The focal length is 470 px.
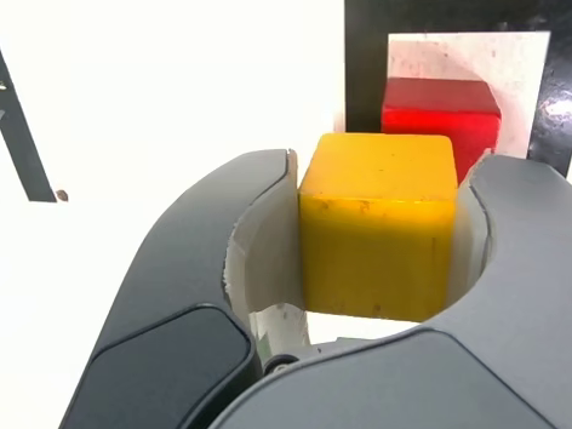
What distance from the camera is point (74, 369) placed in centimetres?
36.7

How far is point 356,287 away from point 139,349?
65 millimetres

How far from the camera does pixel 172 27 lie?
8.23 inches

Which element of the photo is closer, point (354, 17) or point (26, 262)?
point (354, 17)

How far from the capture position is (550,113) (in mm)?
191

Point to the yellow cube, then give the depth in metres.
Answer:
[376, 227], 0.114 metres

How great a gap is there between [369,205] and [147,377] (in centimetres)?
6.5

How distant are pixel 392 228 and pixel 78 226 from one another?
9.00 inches

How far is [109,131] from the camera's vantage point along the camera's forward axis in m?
0.245

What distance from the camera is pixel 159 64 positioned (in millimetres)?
220

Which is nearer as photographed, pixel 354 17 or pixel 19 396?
pixel 354 17

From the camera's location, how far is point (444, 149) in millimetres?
134

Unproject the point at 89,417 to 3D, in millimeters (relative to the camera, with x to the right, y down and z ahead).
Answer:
(-26, 26, 63)

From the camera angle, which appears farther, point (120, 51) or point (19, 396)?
point (19, 396)

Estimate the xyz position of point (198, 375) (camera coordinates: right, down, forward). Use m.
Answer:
(-0.012, 0.022, 0.066)

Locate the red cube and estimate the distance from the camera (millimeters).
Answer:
[442,116], 157 millimeters

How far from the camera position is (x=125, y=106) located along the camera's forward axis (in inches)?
9.27

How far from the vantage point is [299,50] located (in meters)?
0.201

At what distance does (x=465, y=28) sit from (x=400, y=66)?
29 mm
